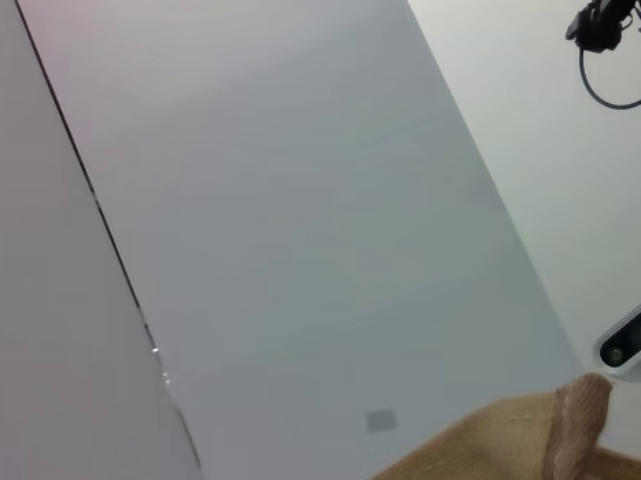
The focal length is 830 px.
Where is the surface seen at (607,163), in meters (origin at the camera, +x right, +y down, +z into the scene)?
(0.542, -0.144, 1.575)

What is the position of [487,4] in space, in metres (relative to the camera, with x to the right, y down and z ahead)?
(0.339, -0.477, 1.701)

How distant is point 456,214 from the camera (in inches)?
31.76

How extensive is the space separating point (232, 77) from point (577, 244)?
89.8 centimetres

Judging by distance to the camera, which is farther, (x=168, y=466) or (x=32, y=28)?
(x=32, y=28)

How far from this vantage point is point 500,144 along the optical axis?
5.414 ft

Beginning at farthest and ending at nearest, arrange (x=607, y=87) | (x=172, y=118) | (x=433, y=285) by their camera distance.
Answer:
(x=607, y=87) > (x=172, y=118) > (x=433, y=285)

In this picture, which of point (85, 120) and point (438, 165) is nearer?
point (438, 165)

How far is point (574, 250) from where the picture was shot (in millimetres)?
1574

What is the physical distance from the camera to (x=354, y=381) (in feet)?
2.672

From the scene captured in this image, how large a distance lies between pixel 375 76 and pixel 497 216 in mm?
195

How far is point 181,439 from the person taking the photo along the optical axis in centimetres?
85.8

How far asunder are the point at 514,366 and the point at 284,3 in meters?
0.453

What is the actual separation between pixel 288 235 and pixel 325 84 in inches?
6.40

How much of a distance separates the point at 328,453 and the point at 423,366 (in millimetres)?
127

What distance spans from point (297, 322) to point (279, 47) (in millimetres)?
297

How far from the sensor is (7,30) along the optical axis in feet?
3.246

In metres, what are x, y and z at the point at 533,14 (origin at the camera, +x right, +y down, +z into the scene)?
(0.423, -0.449, 1.669)

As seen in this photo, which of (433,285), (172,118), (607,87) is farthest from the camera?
(607,87)

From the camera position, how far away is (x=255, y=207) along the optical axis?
0.881 meters

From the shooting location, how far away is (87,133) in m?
0.969

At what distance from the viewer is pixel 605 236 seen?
1560mm

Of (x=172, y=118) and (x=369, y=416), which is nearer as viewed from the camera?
(x=369, y=416)
